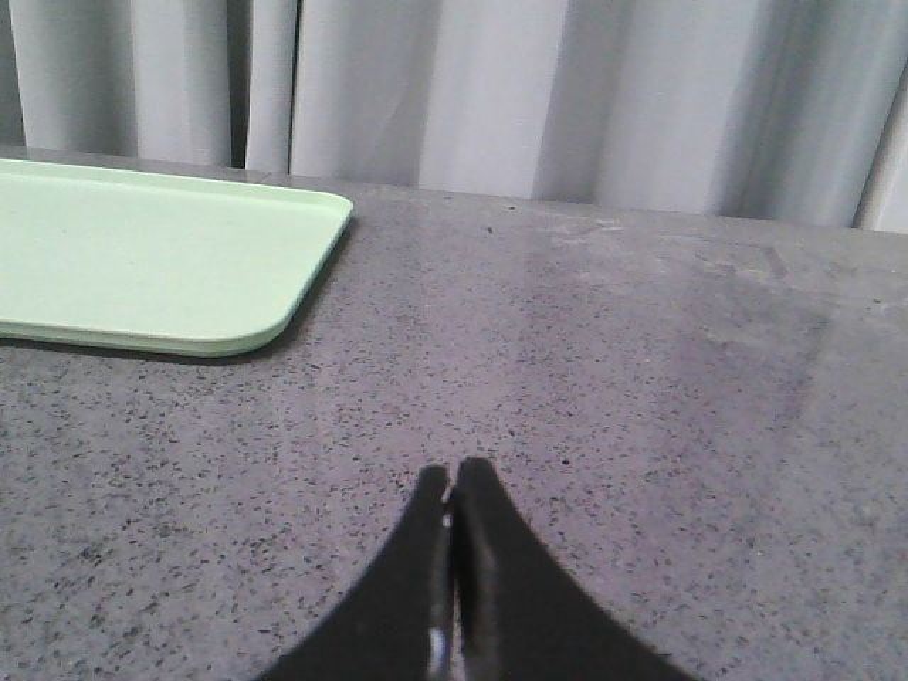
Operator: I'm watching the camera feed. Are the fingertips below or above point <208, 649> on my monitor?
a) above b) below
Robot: a
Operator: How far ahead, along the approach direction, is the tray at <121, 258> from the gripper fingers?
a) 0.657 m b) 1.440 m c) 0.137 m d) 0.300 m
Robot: d
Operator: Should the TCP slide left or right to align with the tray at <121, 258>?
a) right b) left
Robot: b
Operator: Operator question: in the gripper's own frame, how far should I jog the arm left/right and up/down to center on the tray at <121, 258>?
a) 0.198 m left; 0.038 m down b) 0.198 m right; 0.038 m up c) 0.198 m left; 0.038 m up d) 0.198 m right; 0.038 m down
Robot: a
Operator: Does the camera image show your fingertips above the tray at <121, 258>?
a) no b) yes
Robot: a
